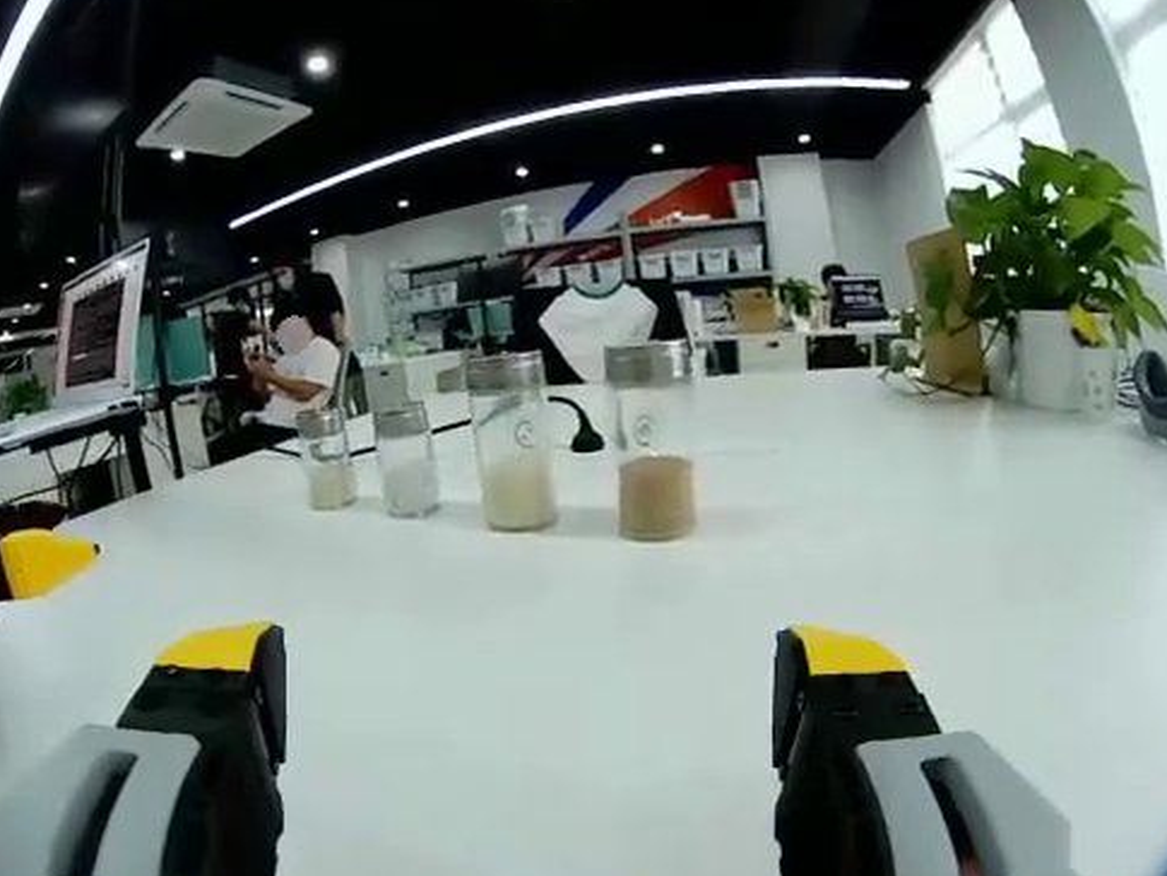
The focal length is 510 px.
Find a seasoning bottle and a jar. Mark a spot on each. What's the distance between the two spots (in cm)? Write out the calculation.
Seasoning bottle: at (403, 431), depth ≈ 38.4 cm
Jar: at (504, 383), depth ≈ 33.1 cm
Difference across the image ≈ 8.8 cm
Depth difference = 38.4 − 33.1 = 5.3 cm
Distance = √(difference across the image² + depth difference²) = √(8.8² + 5.3²) = 10.3 cm
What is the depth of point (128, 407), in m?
0.539
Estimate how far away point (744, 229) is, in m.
4.554
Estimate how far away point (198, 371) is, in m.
1.615
